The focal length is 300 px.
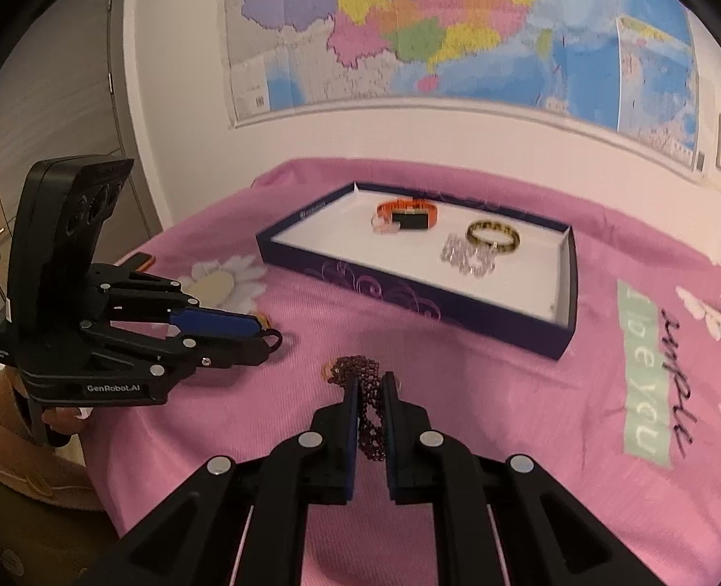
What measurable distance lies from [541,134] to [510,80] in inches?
3.39

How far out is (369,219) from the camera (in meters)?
0.36

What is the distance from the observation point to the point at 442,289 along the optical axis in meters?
0.19

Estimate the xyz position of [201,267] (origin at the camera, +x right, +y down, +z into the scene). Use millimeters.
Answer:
(-192, -34, 318)

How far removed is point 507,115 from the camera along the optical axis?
1.038 feet

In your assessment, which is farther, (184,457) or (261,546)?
(184,457)

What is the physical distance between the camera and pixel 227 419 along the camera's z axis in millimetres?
160

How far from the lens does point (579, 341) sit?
179 millimetres

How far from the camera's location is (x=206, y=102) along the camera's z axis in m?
0.62

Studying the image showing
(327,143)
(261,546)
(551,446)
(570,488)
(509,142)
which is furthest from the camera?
(327,143)

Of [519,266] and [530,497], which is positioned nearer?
[530,497]

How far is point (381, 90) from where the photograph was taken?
1.295 feet

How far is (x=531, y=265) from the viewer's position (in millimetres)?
260

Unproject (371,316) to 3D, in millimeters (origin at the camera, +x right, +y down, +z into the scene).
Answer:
(9, 18, 225)

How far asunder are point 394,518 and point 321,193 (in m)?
0.46

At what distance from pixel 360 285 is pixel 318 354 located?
0.07 m

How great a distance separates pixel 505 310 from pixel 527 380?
48mm

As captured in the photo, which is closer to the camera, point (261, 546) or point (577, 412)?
point (261, 546)

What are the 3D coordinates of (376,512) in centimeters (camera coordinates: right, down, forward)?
(0.7, 10.4, 11.2)

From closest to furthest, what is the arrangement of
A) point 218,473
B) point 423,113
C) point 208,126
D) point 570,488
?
point 218,473 → point 570,488 → point 423,113 → point 208,126

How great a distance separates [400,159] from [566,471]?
47.1cm

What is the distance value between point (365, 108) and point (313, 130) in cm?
12.9

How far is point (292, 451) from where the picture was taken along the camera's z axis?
7.0 centimetres
